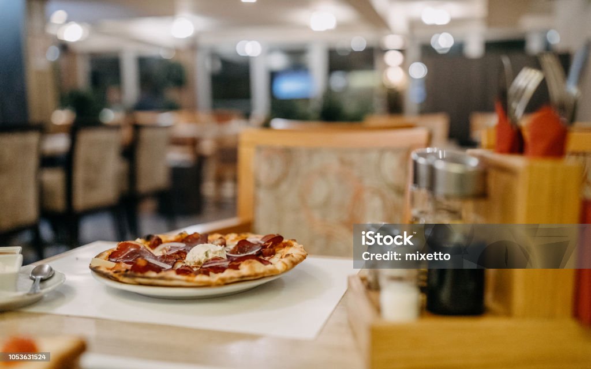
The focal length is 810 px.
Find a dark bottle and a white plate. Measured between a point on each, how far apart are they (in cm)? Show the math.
Dark bottle: pixel (445, 212), depth ≈ 94.4 cm
White plate: pixel (185, 291), depth ≈ 100.4 cm
Difference in the image plane ≈ 32.6 cm
Depth difference = 100.4 - 94.4 = 6.0 cm
Distance = sqrt(difference in the image plane^2 + depth difference^2) = sqrt(32.6^2 + 6.0^2) = 33.1 cm
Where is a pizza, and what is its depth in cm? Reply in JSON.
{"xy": [198, 259], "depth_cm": 110.2}
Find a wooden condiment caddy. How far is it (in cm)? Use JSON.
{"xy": [530, 206], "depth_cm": 87.6}
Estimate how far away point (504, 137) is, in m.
0.977
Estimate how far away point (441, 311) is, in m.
0.913
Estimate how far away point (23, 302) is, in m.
1.023
